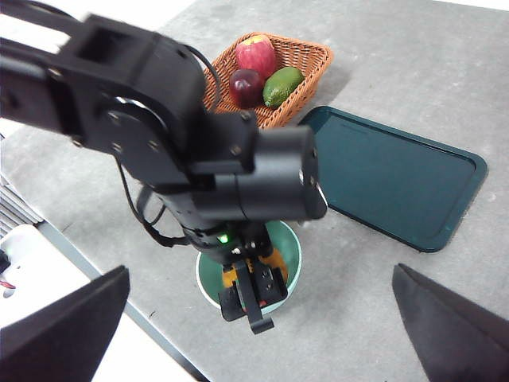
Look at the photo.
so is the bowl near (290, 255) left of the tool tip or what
No.
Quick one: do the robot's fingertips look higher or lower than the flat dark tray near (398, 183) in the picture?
The robot's fingertips are lower in the picture.
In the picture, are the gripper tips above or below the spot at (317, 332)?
The gripper tips appear above the spot at (317, 332) in the picture.
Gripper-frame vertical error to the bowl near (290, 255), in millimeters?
The up/down offset of the bowl near (290, 255) from the tool axis, in the gripper's frame, is 140 mm down.
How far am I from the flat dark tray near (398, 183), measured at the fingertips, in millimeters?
My estimate: 397 mm.
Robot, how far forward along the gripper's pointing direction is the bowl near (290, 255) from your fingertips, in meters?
Estimated 0.242 m.
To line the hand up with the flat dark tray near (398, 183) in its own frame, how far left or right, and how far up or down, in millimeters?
The gripper should go 182 mm right and 92 mm down.
